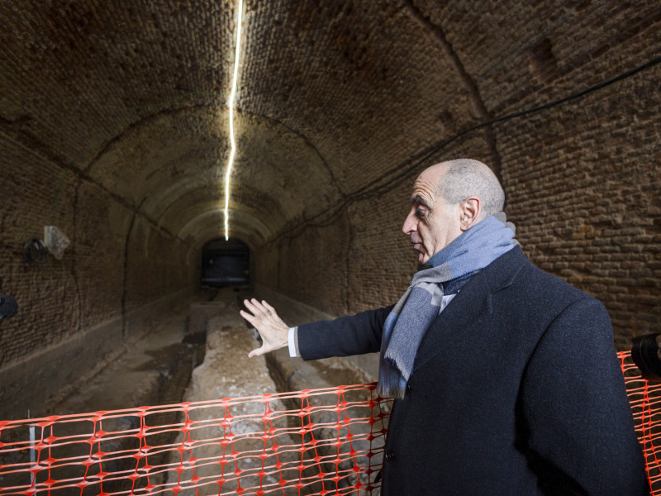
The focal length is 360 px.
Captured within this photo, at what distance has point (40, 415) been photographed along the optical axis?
532 cm

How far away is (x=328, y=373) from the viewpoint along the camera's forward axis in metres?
7.60

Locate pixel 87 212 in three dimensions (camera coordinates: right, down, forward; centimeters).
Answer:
(-503, -73, 728)

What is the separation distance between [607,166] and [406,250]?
326 cm

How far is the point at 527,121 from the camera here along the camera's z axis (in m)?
3.91

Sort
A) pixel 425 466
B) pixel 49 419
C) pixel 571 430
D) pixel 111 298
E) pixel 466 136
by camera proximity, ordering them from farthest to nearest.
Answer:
1. pixel 111 298
2. pixel 466 136
3. pixel 49 419
4. pixel 425 466
5. pixel 571 430

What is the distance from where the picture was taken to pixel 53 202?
19.8 feet

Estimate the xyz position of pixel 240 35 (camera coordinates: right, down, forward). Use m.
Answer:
(-1.29, -3.01, 5.03)

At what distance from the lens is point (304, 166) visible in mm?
9106

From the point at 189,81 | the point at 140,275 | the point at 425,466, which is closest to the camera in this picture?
the point at 425,466

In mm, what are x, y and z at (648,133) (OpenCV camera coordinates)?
(2597, -936, 2965)

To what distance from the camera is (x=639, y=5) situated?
2.85 m

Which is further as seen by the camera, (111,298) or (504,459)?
(111,298)

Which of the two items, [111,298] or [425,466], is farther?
[111,298]

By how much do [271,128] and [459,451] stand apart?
7579 millimetres

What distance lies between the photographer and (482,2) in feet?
11.8

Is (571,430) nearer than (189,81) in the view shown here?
Yes

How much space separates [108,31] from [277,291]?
638 inches

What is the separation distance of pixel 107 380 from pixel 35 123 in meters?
5.03

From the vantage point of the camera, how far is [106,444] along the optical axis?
4419 millimetres

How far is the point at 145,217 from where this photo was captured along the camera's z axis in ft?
37.7

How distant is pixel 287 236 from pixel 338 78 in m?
11.0

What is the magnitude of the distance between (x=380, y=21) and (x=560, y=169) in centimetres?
271
